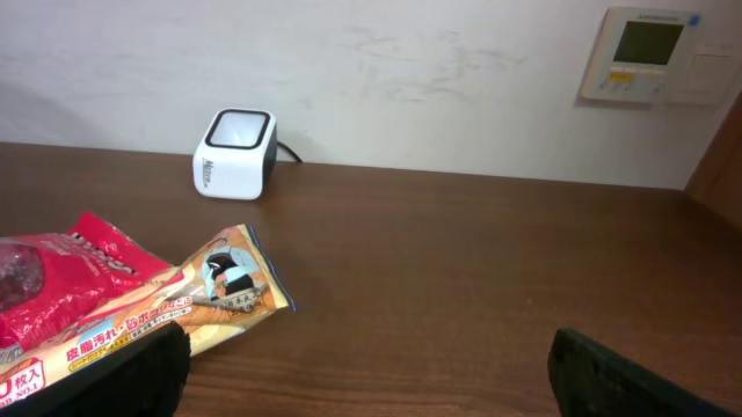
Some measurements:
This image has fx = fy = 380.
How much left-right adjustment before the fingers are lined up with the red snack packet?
Left by 22.7 cm
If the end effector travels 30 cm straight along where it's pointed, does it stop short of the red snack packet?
No
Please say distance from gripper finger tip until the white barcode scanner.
44.5 cm
